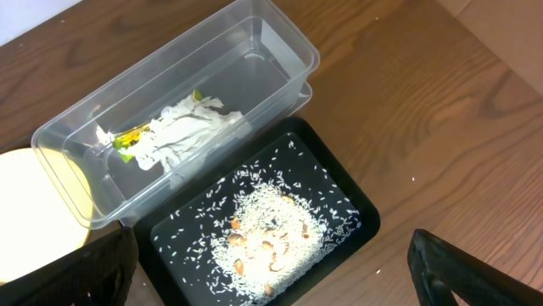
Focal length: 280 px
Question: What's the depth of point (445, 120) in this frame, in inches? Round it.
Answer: 17in

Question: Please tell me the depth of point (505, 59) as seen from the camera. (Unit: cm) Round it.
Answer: 45cm

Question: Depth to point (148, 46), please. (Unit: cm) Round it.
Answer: 44cm

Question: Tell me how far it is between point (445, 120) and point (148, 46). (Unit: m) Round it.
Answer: 0.49m

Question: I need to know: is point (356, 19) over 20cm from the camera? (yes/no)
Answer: Yes

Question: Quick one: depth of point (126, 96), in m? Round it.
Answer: 0.34m

